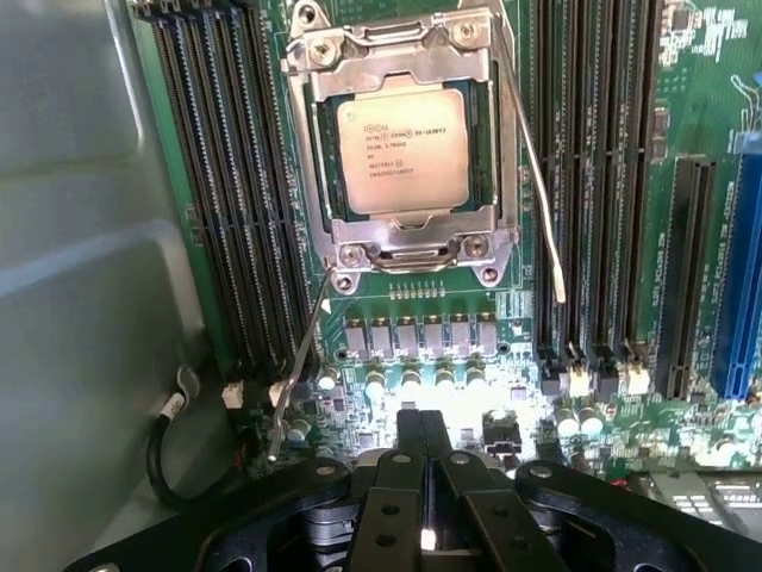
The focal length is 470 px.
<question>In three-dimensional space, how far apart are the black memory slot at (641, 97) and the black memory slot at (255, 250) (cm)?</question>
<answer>14.3 cm</answer>
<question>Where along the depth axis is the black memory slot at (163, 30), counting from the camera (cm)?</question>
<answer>15.5 cm</answer>
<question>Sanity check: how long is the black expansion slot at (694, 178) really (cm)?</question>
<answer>8.7 cm</answer>
